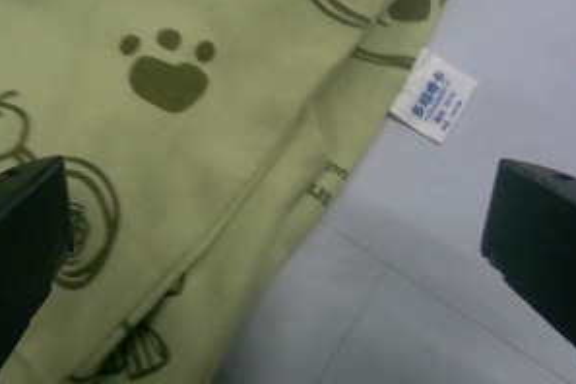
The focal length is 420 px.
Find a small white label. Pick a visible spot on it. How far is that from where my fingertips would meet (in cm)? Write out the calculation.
Where the fingertips would meet: pixel (269, 175), depth ≈ 11.2 cm
Small white label: pixel (433, 96), depth ≈ 13.8 cm
Forward = object depth - fingertip depth = 13.8 - 11.2 = 2.6 cm
Right of the fingertips ≈ 5.6 cm
Down from the fingertips ≈ -2.4 cm
Total distance = √(forward² + right² + down²) = √(2.6² + 5.6² + (-2.4)²) = 6.6 cm
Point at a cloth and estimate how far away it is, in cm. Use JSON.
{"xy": [146, 113], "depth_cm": 11.8}
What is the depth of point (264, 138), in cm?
11.8
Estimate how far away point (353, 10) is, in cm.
12.2
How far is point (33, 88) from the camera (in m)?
0.12
